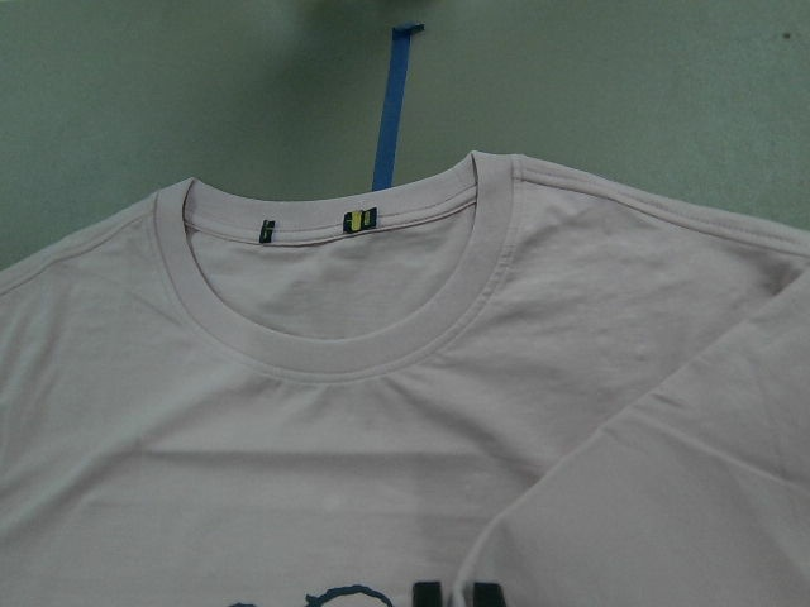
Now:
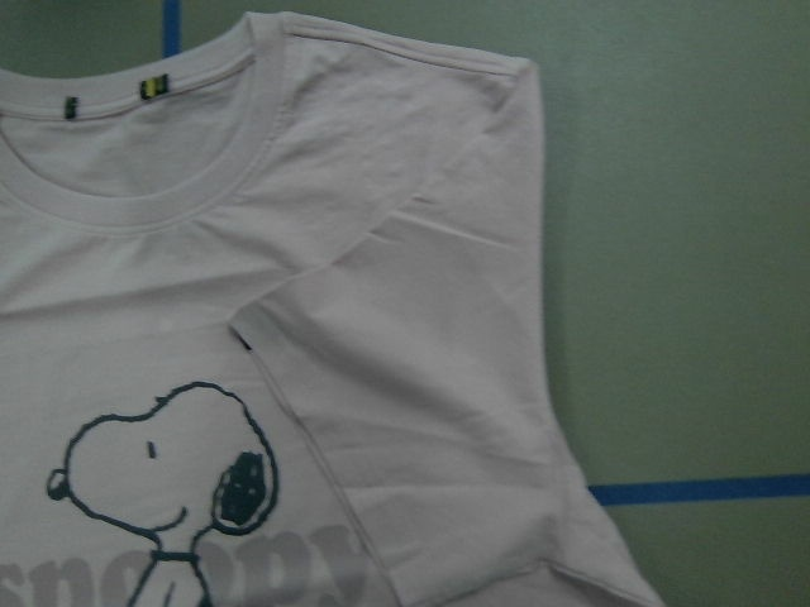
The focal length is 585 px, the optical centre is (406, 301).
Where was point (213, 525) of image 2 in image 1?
out of view
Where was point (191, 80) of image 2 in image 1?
[401, 217]
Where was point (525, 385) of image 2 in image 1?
out of view
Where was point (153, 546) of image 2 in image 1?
out of view
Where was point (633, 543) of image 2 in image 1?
out of view
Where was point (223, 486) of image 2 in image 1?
out of view
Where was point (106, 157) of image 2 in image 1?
[296, 290]
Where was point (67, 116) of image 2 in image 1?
[262, 240]
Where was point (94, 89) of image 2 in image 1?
[295, 214]
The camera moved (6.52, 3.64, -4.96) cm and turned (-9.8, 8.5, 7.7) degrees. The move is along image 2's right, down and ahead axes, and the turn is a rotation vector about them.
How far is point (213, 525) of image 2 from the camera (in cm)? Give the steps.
In image 1: out of view, so can't triangulate
Depth by eye ≈ 29.1 cm
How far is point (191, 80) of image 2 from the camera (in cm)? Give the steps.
In image 1: (401, 217)
Lens distortion: small
Corrected for the turn = (401, 217) rotated by (9.8, -8.5, -7.7) degrees = (293, 117)
Disparity in x = 293 - 191 = 102 px
Pixels from centre = 293 - 406 = -113 px
Depth = (focal length * move right - pixels from centre * move ahead) / disparity = (585 * 6.52 - (-113) * (-4.96)) / 102 = (3814.2 - 560.48) / 102 = 3253.72 / 102 = 31.9 cm
